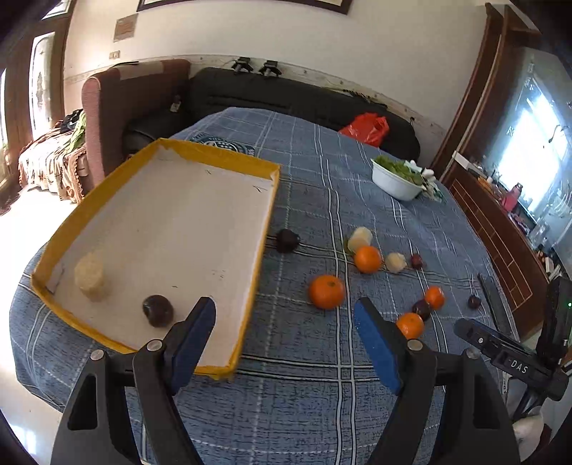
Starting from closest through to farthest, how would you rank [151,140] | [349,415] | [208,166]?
[349,415] < [208,166] < [151,140]

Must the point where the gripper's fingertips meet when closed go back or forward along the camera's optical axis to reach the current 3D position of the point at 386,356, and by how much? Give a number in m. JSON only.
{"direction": "back", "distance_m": 0.059}

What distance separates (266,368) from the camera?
16.9 centimetres

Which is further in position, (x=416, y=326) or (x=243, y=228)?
(x=243, y=228)

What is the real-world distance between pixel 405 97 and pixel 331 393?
2027 mm

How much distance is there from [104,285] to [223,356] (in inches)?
5.55

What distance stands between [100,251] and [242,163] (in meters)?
0.256

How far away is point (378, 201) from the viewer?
16.94 inches

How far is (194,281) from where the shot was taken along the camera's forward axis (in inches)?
8.19

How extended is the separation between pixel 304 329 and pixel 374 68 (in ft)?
6.269

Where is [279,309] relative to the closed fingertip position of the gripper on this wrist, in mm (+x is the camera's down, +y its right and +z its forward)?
(35, -5, 86)

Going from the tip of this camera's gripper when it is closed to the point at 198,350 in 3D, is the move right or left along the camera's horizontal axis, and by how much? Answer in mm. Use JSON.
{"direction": "left", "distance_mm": 40}

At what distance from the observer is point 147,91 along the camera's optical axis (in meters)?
0.973

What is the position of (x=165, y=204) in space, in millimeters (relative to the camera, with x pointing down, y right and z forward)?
(-51, -165, 268)

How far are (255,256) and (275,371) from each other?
0.130 m

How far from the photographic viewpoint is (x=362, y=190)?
44.4cm

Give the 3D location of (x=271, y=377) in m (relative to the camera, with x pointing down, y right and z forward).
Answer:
(0.117, -0.011, 0.163)

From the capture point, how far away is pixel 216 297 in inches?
8.01

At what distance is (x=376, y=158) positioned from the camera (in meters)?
0.455

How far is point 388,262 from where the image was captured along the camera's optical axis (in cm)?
30.0

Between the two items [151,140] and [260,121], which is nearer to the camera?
[260,121]

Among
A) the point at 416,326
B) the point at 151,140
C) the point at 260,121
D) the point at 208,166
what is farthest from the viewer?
the point at 151,140

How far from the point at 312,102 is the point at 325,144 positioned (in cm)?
100.3

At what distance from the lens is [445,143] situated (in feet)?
4.266

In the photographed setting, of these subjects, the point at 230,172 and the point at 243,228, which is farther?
the point at 230,172

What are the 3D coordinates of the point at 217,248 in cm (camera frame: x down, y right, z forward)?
(0.8, -7.8, 24.7)

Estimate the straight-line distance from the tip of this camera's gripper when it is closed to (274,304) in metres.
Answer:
0.094
